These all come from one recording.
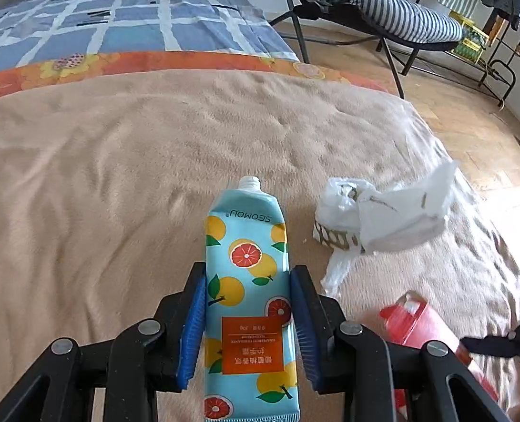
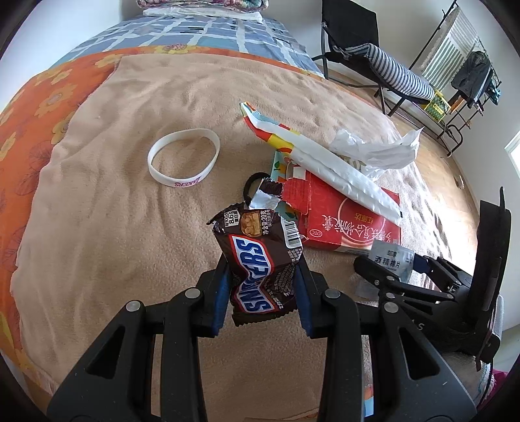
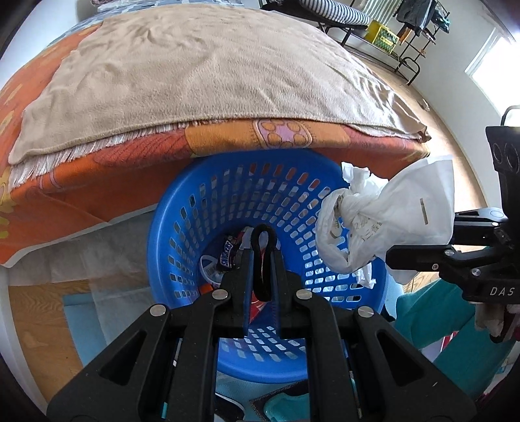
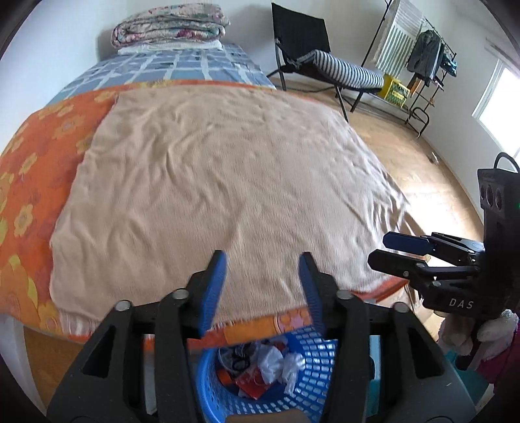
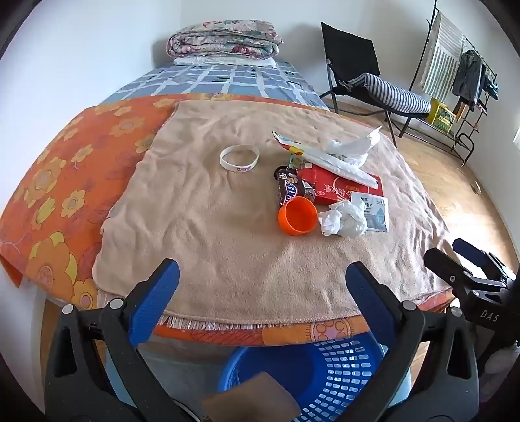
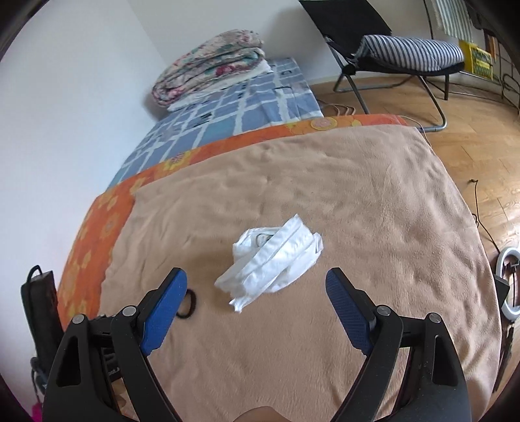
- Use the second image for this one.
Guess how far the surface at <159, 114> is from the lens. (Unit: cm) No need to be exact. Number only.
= 19
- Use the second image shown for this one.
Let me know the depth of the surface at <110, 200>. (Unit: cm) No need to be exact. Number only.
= 14
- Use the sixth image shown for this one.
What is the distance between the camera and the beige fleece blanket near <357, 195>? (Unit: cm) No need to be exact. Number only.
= 24
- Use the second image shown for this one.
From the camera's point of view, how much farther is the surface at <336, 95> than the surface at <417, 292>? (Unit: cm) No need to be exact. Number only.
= 25
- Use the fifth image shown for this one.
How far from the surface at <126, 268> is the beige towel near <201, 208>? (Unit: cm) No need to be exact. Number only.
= 13
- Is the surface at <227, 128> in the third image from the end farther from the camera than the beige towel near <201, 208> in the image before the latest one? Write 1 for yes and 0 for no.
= 1
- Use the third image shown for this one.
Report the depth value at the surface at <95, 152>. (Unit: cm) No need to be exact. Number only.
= 11
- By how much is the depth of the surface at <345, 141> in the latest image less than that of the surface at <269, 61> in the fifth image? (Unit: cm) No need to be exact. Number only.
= 78
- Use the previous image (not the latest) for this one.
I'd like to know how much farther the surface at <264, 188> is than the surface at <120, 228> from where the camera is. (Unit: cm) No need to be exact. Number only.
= 8
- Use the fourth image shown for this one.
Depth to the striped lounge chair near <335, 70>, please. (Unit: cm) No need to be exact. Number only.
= 81
